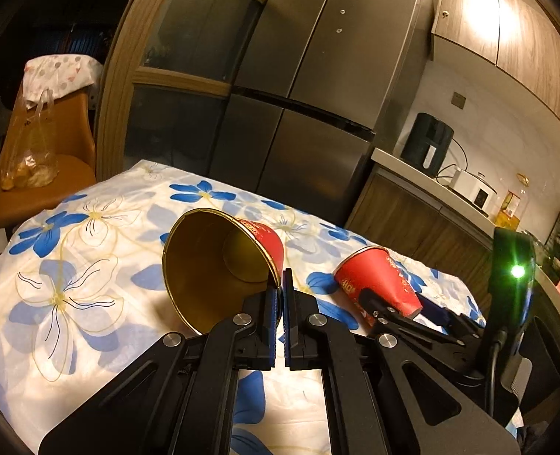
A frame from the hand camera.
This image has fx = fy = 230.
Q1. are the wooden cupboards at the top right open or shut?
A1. shut

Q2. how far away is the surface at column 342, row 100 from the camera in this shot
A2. 666 mm.

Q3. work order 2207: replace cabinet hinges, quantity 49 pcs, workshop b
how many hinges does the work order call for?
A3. it calls for 49 pcs.

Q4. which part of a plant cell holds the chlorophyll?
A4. the chloroplasts

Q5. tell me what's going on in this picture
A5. a black robot gripper is over a table with a blue and white flowery cloth, with two red containers on it and a kitchen behind.

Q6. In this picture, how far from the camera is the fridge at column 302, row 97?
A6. 740 mm.

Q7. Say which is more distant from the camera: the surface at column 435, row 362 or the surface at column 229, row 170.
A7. The surface at column 229, row 170.

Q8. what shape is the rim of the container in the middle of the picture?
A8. the rim is round.

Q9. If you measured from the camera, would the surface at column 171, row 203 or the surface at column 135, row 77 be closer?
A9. The surface at column 171, row 203.

